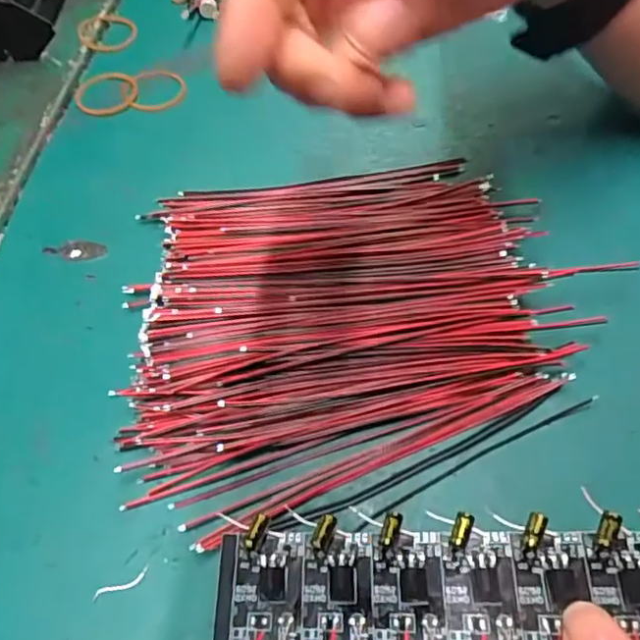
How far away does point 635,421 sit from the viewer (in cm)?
20.5

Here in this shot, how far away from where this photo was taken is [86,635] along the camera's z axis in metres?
0.17

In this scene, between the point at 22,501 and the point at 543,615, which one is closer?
the point at 543,615

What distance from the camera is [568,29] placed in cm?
22.2

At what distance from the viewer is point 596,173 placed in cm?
26.9

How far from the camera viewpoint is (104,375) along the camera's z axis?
0.22 metres

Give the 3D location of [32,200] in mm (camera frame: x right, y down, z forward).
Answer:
(-131, -54, 271)

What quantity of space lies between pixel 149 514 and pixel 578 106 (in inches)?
10.58

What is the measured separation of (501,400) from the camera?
0.21 m

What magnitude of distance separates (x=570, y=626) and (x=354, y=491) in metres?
0.09

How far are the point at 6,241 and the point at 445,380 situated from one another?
195 mm

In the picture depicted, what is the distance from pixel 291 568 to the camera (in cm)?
13.8

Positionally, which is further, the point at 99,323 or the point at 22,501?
the point at 99,323

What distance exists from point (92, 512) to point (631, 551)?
0.16 m

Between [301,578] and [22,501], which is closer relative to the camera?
[301,578]

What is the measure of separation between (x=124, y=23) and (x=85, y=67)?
43mm

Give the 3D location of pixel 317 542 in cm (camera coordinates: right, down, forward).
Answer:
(-0.1, 5.1, 13.6)

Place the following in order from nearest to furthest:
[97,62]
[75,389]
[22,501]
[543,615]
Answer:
[543,615]
[22,501]
[75,389]
[97,62]

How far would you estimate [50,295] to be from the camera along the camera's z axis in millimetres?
244

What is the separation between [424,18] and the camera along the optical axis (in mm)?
141

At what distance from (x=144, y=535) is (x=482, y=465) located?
0.369 ft

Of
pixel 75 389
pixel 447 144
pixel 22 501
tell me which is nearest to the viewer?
pixel 22 501

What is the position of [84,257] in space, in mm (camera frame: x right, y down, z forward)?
(-100, -27, 253)
